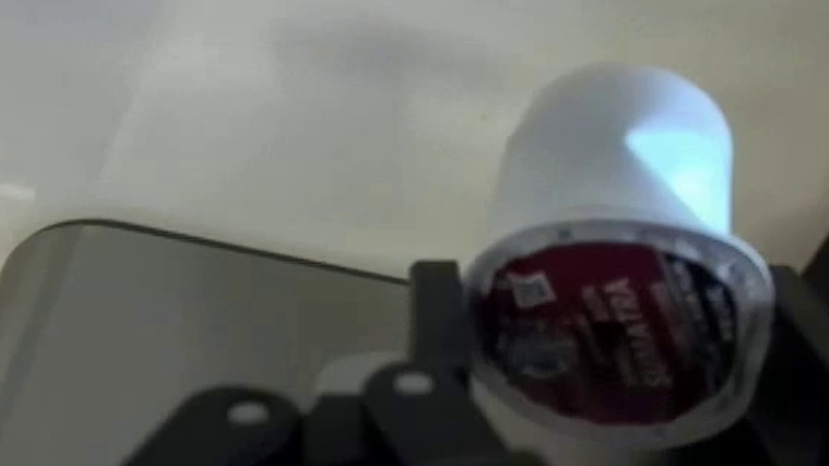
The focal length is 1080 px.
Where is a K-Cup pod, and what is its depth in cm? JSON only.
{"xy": [618, 286], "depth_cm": 15.6}
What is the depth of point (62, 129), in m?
0.312
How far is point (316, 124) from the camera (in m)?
0.305
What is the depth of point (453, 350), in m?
0.137
